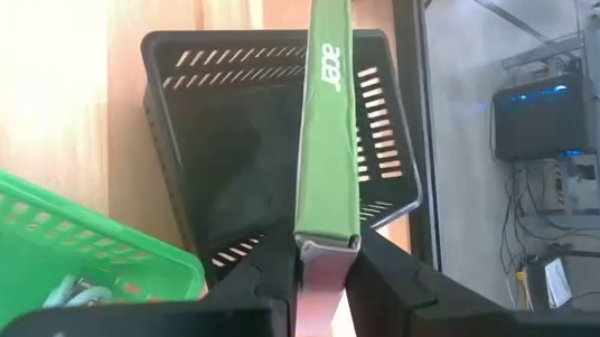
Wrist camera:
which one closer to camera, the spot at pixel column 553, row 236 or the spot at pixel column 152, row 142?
spot at pixel column 152, row 142
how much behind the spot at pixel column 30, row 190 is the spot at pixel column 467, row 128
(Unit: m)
2.19
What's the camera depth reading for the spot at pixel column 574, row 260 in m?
2.81
